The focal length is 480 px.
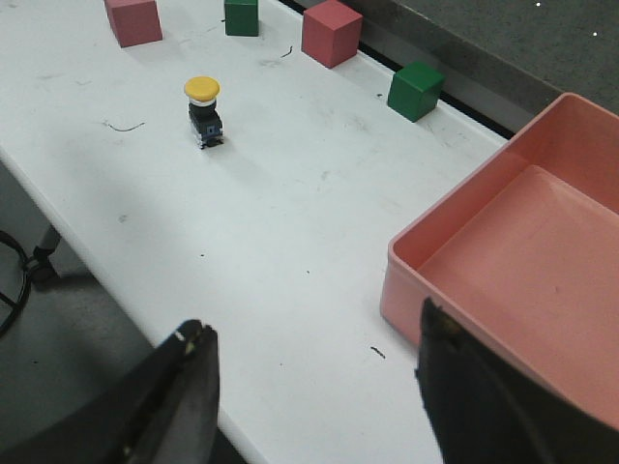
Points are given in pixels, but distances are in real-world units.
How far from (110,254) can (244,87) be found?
29.7 centimetres

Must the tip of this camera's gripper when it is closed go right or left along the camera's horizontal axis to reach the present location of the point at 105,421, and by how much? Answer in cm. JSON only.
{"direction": "left", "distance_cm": 3.3}

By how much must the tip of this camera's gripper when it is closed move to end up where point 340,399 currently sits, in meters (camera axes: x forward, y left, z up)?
(0.286, -0.026, -0.119)

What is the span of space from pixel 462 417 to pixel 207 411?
2.11 inches

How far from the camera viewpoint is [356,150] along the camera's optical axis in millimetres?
587

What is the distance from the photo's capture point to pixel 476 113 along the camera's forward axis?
2.064 ft

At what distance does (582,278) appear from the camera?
19.19 inches

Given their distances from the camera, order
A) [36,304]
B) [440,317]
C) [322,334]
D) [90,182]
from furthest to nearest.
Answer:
[36,304] → [90,182] → [322,334] → [440,317]

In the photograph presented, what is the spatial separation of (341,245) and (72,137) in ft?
1.121

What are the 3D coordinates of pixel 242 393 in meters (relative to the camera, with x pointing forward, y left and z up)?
(0.400, 0.054, -0.145)

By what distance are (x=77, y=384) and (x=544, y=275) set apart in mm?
1066

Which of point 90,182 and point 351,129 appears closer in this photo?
point 90,182

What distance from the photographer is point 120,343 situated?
3.936ft

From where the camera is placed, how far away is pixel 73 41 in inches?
26.69

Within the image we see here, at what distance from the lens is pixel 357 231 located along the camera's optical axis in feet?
1.679

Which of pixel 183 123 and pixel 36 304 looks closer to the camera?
pixel 183 123

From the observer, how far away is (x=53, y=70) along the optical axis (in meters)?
0.636

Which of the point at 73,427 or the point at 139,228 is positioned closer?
the point at 73,427

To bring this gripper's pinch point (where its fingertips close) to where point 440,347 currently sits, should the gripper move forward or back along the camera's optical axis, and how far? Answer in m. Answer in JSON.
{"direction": "back", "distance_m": 0.019}

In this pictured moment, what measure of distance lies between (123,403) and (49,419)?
1.217 meters

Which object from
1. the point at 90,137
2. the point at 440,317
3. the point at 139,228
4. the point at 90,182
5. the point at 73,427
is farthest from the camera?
the point at 90,137

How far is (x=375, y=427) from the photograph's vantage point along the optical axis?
0.391 m

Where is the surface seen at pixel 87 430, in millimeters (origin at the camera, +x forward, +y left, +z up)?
(70, 32, -30)

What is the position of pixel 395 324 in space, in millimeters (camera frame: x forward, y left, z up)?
(436, -81, -95)

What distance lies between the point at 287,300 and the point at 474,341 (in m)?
0.368

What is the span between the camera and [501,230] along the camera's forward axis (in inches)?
20.38

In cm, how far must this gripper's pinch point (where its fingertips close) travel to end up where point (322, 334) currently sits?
32.8
